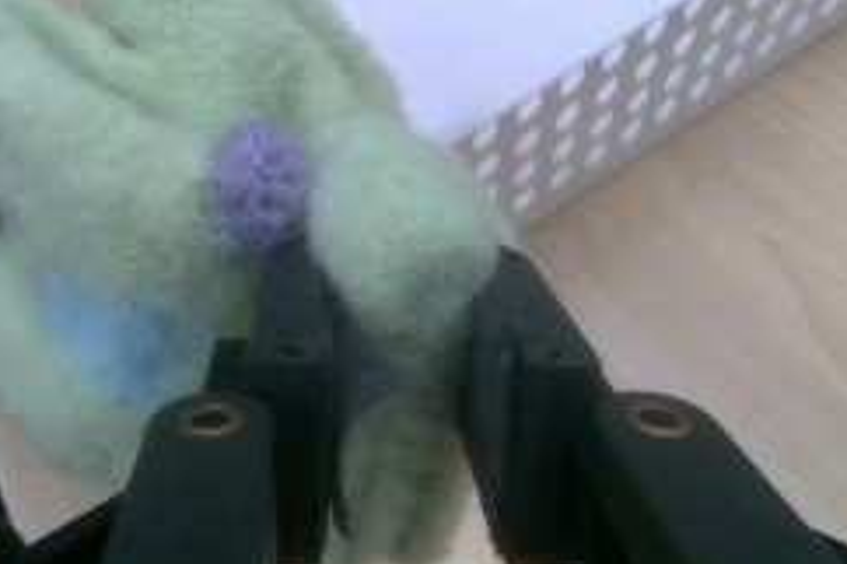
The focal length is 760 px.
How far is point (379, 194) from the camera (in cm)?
8.5
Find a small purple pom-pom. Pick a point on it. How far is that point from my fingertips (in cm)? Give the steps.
Where the fingertips would meet: pixel (377, 289), depth: about 11.2 cm
Small purple pom-pom: pixel (260, 162), depth: about 8.9 cm
Ahead = object depth - fingertip depth = 8.9 - 11.2 = -2.3 cm
Right of the fingertips: about -1.5 cm
Down from the fingertips: about -1.6 cm
Distance = sqrt(ahead^2 + right^2 + down^2) = sqrt((-2.3)^2 + (-1.5)^2 + (-1.6)^2) = 3.2 cm
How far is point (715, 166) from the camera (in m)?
0.27
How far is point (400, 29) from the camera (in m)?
0.34
